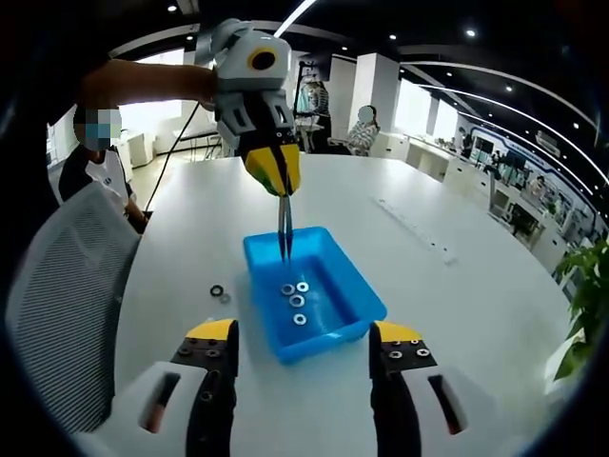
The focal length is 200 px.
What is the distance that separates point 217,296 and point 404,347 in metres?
0.234

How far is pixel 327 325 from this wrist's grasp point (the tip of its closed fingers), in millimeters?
111

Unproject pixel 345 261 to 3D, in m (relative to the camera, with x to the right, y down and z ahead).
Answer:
(0.050, 0.036, 0.250)

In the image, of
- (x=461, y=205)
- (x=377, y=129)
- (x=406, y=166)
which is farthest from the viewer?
(x=377, y=129)

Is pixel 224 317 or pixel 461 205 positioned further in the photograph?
pixel 461 205

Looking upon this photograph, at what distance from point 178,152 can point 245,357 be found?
15.403ft

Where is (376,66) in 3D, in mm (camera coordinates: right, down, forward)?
(1468, -3492, 2948)

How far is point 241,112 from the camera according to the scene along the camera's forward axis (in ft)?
0.539

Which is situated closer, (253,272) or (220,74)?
(220,74)

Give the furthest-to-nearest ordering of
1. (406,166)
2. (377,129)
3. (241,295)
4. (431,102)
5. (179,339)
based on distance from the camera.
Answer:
(431,102), (377,129), (406,166), (241,295), (179,339)

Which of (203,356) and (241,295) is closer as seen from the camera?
(203,356)

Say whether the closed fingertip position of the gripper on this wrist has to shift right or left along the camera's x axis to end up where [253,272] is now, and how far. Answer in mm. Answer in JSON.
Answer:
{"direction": "left", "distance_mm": 65}

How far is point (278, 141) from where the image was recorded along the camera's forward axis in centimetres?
17.6

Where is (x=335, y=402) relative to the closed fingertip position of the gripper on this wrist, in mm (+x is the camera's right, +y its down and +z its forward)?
(25, 107, 21)

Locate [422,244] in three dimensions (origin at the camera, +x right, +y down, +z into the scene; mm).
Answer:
(254, 25, 386)

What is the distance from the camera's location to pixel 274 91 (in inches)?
7.32

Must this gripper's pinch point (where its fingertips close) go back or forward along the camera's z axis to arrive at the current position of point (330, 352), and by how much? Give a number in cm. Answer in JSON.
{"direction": "forward", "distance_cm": 6.9}

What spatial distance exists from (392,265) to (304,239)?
0.163 metres

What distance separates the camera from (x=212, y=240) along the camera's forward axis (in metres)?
0.330

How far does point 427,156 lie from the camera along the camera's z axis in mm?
2743

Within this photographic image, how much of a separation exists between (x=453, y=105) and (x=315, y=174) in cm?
688.4

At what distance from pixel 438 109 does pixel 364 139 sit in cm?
435.8

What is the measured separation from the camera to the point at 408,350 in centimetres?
7.0

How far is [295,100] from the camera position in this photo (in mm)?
1686

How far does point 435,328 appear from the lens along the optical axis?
219 millimetres

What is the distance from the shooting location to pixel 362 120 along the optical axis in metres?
2.096

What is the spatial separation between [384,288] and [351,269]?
0.084 meters
